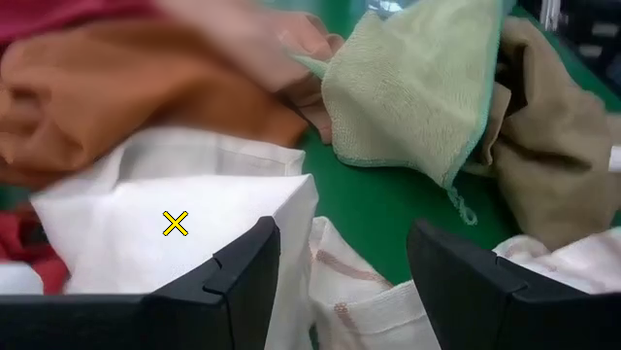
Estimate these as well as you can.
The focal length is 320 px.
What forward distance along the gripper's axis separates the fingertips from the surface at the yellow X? 1.5 inches
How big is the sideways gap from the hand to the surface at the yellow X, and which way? 3.0 inches left
